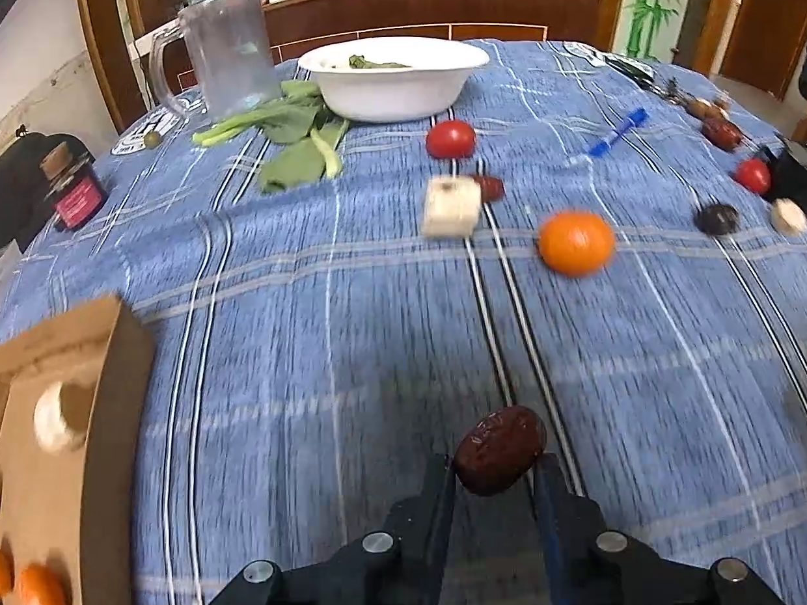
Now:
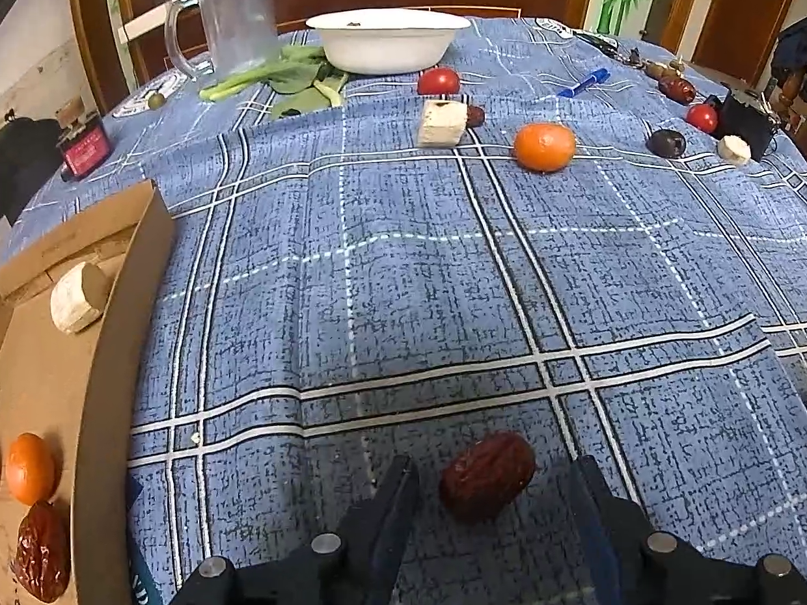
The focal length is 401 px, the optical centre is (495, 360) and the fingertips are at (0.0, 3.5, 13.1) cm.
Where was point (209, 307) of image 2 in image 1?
[191, 459]
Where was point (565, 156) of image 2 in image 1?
[601, 258]
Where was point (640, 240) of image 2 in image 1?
[685, 379]
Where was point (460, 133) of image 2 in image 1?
[473, 218]
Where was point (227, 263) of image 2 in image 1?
[206, 400]
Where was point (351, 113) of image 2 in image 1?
[345, 186]
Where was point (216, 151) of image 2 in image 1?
[196, 231]
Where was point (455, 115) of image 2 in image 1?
[464, 203]
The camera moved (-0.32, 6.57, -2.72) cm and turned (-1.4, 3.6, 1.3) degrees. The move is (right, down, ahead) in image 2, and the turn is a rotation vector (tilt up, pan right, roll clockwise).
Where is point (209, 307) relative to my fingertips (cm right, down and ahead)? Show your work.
Match in image 1: (191, 459)
Lens distortion: too large to triangulate
Depth by eye ≈ 14.8 cm
Right of the camera ≈ -13.1 cm
Down from the camera ≈ -2.4 cm
From the fingertips = (right, down, depth) - fingertips = (-13.1, -2.4, 14.8) - (0.0, 3.5, 13.1) = (-13.1, -5.9, 1.7) cm
Is that point where the fingertips would close? no
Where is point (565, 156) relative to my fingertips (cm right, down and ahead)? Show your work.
Match in image 1: (601, 258)
Lens distortion: too large to triangulate
Depth by eye ≈ 20.8 cm
Right of the camera ≈ 4.1 cm
Down from the camera ≈ -11.8 cm
From the fingertips = (right, down, depth) - fingertips = (4.1, -11.8, 20.8) - (0.0, 3.5, 13.1) = (4.1, -15.3, 7.7) cm
Is that point where the fingertips would close? no
